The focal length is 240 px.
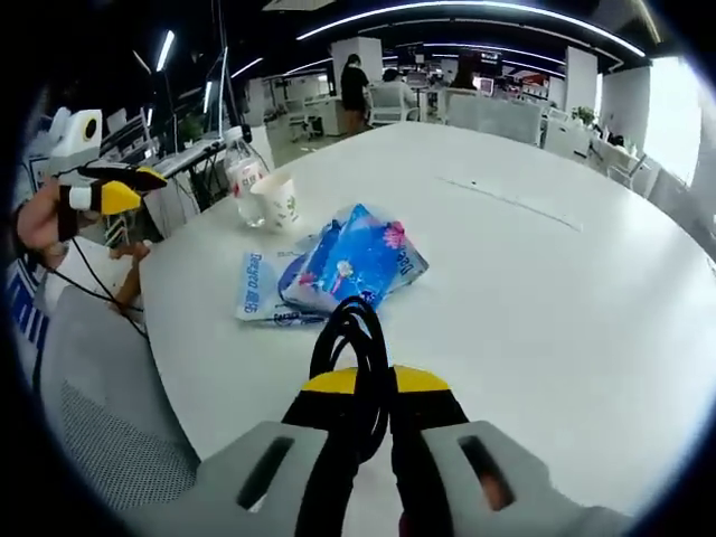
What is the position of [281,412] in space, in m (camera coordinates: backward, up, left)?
(-0.165, -0.130, 0.076)

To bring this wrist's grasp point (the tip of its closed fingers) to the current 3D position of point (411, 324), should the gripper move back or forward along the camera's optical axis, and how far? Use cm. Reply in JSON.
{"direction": "forward", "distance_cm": 9.6}

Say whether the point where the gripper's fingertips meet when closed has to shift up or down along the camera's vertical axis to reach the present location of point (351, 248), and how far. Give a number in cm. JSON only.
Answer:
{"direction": "up", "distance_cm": 7.0}

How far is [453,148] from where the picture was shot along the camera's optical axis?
636 mm

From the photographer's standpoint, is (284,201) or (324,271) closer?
(324,271)

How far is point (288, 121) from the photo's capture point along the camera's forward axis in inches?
162.00

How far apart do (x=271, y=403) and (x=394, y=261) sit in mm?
195

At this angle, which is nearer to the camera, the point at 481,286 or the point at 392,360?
the point at 392,360

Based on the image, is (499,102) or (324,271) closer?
(324,271)

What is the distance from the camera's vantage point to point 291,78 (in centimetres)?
378.4

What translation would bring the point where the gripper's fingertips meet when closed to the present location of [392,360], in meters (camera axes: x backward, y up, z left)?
(-0.070, -0.032, -0.010)

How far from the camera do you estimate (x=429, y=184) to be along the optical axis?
449 mm

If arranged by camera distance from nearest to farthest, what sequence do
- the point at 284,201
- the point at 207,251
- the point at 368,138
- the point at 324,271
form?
the point at 324,271
the point at 284,201
the point at 207,251
the point at 368,138

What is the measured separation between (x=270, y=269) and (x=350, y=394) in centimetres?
24.1

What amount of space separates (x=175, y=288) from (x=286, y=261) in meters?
0.216

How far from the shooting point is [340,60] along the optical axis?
3621 millimetres

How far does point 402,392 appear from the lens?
3.19 inches

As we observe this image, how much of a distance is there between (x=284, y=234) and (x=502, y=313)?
32.6 centimetres

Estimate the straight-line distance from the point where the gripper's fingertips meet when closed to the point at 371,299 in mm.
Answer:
105

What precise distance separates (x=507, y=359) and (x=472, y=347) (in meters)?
0.038

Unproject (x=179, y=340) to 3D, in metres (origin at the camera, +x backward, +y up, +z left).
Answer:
(-0.220, -0.101, 0.243)

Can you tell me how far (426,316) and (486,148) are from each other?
0.682 metres

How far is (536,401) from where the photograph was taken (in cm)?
14.3

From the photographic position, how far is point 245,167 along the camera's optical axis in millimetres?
317

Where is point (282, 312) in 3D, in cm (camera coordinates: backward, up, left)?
(-23.6, -5.3, 9.1)

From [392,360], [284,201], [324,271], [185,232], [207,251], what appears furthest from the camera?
[185,232]

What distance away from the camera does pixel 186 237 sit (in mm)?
406
